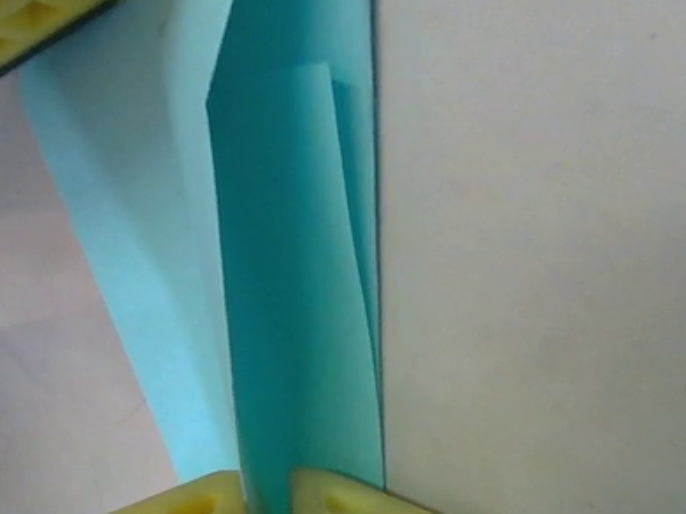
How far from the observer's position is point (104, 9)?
0.115 metres

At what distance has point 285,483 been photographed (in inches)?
3.70

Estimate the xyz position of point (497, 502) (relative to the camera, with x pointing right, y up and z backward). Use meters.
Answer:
(0.016, -0.026, -0.076)

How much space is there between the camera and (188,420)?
119mm

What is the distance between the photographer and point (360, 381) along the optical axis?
8.6cm

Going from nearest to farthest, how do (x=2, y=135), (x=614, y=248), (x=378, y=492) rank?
1. (x=614, y=248)
2. (x=378, y=492)
3. (x=2, y=135)

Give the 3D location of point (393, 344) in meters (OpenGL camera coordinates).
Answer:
(0.006, -0.010, -0.083)

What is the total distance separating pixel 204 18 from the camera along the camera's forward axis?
3.79 inches

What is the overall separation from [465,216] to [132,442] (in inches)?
4.00

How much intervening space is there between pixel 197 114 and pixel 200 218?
0.052 feet

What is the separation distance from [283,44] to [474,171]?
0.031 m

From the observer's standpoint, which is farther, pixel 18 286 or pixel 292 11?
pixel 18 286

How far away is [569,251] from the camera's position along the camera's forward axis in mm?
66

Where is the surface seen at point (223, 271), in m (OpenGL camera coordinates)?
(-0.017, -0.002, -0.098)

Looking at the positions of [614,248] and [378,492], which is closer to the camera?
[614,248]

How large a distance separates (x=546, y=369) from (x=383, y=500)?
0.026 meters

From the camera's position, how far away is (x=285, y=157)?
0.288 ft

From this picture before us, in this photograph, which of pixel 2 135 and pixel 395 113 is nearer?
pixel 395 113

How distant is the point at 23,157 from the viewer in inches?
6.50

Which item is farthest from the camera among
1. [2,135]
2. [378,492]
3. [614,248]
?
[2,135]

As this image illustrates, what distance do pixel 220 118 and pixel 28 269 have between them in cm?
10.6

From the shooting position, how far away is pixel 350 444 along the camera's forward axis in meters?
0.089
